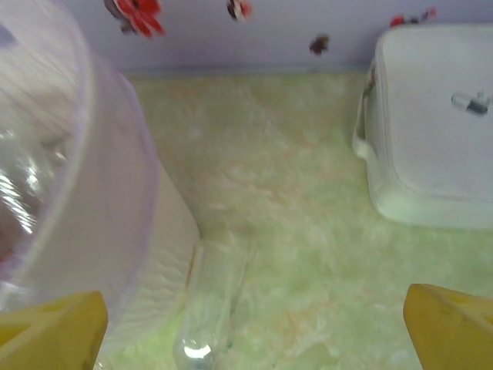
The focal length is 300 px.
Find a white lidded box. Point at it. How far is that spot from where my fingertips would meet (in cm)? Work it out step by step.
Where the fingertips would meet: pixel (254, 303), depth ≈ 9.3 cm
White lidded box: pixel (431, 131), depth ≈ 34.1 cm
Forward = object depth - fingertip depth = 34.1 - 9.3 = 24.8 cm
Right of the fingertips ≈ 20.9 cm
Down from the fingertips ≈ -9.9 cm
Straight-line distance = √(forward² + right² + down²) = √(24.8² + 20.9² + (-9.9)²) = 33.9 cm
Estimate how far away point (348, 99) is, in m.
0.477
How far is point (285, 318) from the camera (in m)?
0.365
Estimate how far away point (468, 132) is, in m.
0.337
